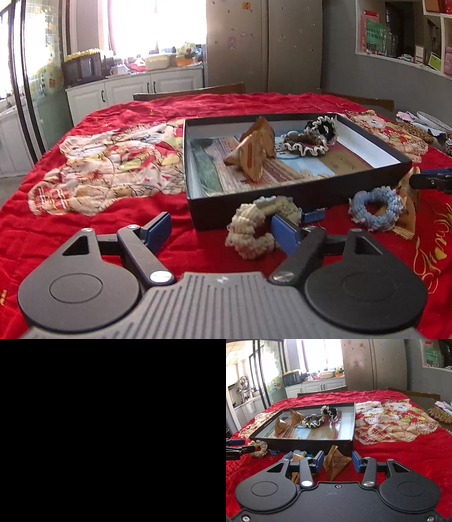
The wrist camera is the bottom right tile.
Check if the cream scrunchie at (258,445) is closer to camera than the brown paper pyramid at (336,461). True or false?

False

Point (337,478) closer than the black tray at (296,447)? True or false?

True

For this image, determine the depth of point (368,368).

120.2 cm

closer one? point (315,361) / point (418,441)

Point (418,441)

